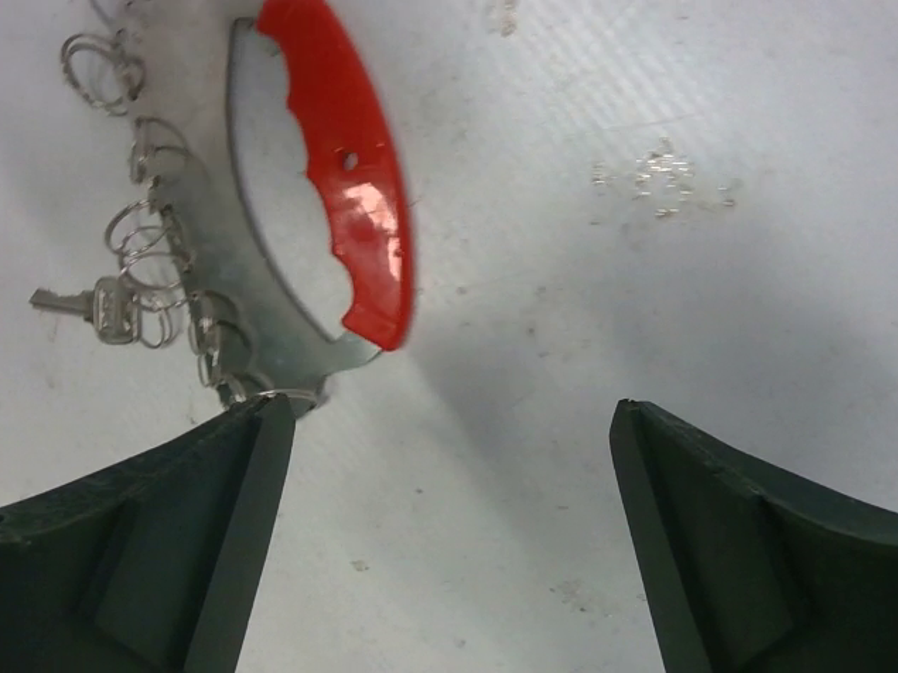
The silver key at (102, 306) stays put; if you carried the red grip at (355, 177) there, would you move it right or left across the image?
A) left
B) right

A

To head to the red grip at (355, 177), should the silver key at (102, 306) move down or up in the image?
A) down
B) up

B

